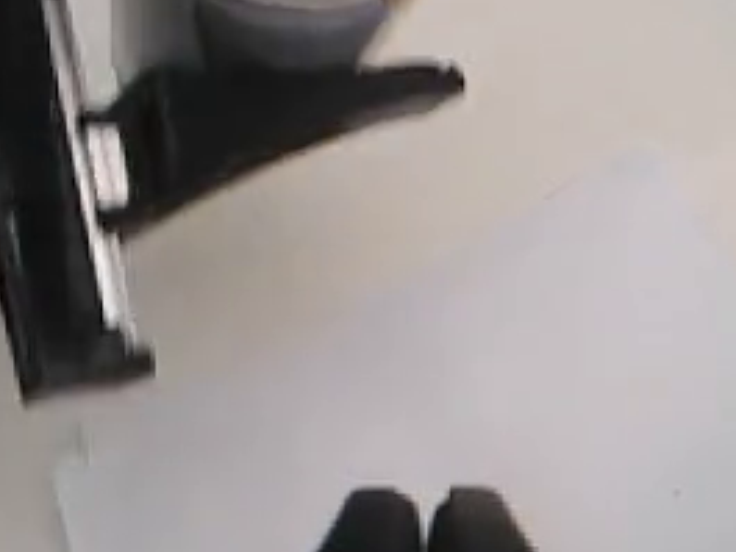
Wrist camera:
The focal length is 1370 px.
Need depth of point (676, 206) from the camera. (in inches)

Approx. 17.5 inches.

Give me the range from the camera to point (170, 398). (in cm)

Approx. 46.5 centimetres.

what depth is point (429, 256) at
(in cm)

Approx. 46.7 centimetres.

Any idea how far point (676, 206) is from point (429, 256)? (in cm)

Approx. 8.4 centimetres.

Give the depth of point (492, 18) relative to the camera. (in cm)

Approx. 52.8 centimetres.

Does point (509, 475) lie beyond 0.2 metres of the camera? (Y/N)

Y.

